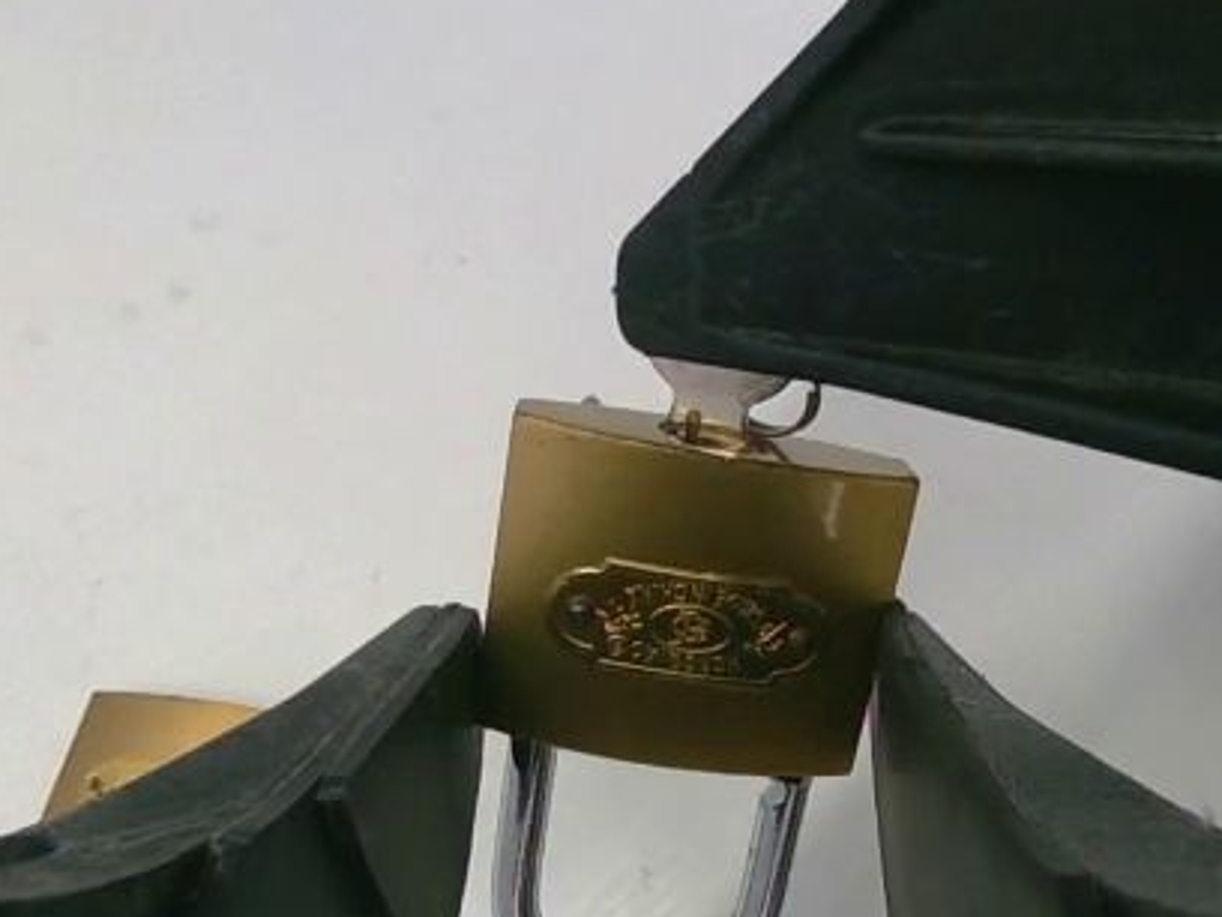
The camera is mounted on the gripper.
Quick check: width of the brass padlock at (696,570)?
4.5 cm

